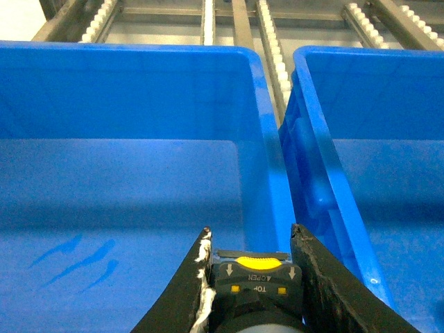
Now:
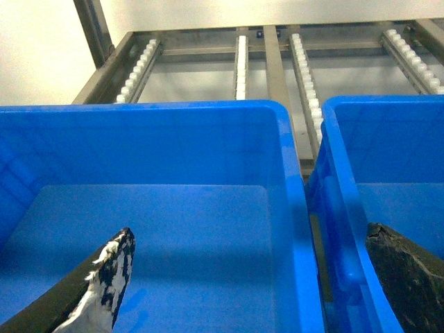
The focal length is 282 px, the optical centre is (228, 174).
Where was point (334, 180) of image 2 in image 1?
[305, 121]
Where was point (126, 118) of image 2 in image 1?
[90, 60]
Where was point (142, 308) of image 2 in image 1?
[112, 257]
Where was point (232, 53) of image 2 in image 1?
[198, 15]
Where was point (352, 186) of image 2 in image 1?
[323, 124]
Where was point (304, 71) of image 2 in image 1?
[271, 37]
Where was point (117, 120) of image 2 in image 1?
[79, 61]
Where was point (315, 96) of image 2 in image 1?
[282, 61]
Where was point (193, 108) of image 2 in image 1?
[164, 51]
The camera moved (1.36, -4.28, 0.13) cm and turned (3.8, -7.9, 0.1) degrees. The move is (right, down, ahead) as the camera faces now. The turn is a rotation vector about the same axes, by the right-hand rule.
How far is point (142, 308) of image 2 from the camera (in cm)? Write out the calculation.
Match in image 1: (112, 257)
Lens distortion: small
With the camera's turn undone = (112, 257) rotated by (-3.8, 7.9, -0.1) degrees = (153, 274)
Disparity in y = 274 - 308 = -34 px
Pixels from centre = 274 - 174 = 100 px
Depth = (focal length × move down - pixels from centre × move ahead) / disparity = (282 × (-4.28) - 100 × 0.13) / (-34) = (-1206.96 - 13) / (-34) = -1219.96 / (-34) = 35.9 cm
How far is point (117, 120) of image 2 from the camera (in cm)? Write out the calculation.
Match in image 1: (79, 61)
Lens distortion: small
With the camera's turn undone = (79, 61) rotated by (-3.8, 7.9, -0.1) degrees = (128, 88)
Disparity in y = 88 - 120 = -32 px
Pixels from centre = 88 - 174 = -86 px
Depth = (focal length × move down - pixels from centre × move ahead) / disparity = (282 × (-4.28) - (-86) × 0.13) / (-32) = (-1206.96 - (-11.18)) / (-32) = -1195.78 / (-32) = 37.4 cm
